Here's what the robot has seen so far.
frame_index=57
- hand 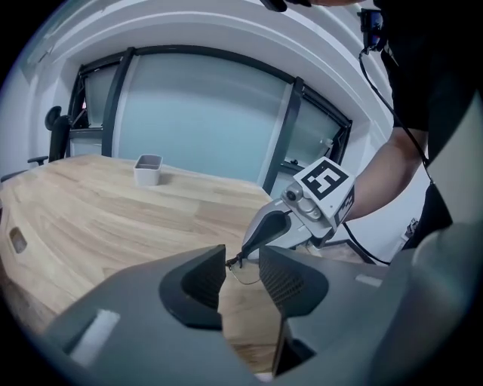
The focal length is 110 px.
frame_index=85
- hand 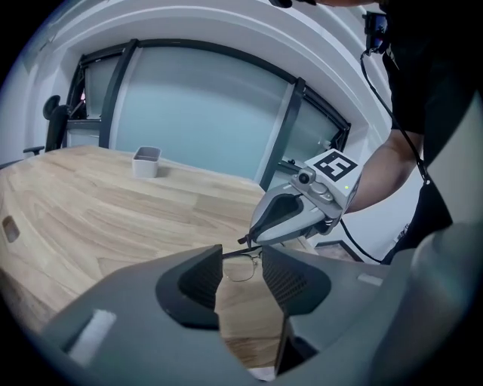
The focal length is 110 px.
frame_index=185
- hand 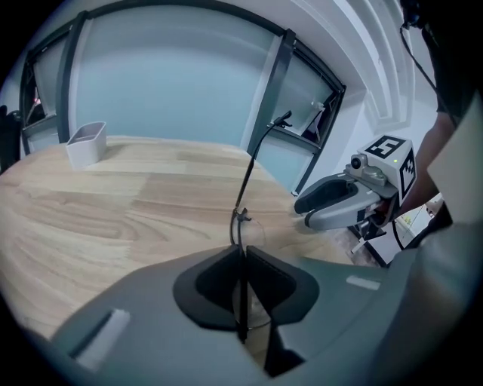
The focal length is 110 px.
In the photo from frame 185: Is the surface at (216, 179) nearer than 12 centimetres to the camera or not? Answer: no
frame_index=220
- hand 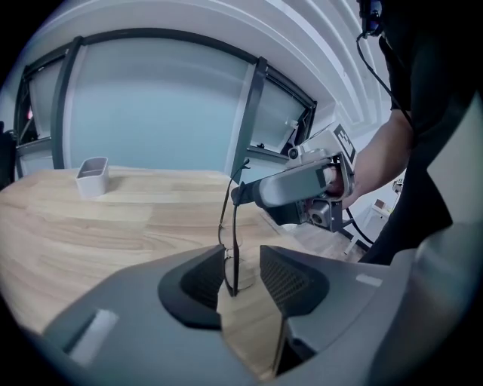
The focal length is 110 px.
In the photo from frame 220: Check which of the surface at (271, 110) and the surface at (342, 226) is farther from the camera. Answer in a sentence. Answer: The surface at (271, 110), it's more distant.
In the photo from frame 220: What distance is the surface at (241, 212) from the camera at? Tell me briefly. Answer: Somewhere near 33 centimetres.
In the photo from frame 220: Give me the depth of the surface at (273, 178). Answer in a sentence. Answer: It's 10 centimetres away.
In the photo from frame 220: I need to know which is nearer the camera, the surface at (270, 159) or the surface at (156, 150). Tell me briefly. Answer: The surface at (156, 150), I think.
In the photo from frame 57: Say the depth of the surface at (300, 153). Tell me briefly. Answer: Maybe 129 centimetres.
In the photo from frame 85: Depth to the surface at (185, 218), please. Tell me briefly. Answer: Around 24 centimetres.
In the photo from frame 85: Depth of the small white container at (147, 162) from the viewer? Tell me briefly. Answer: Maybe 31 centimetres.
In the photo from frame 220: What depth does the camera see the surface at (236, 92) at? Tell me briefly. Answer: 84 centimetres.
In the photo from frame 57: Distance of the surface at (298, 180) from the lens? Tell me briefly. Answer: Close to 17 centimetres.
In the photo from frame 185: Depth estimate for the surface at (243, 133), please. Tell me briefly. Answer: Maybe 95 centimetres.
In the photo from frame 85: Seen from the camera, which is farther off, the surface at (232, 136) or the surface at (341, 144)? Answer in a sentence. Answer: My answer is the surface at (341, 144).
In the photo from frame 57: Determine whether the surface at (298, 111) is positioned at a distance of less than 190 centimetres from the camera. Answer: yes
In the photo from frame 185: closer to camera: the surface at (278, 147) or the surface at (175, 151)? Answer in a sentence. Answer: The surface at (175, 151) is the nearer one.
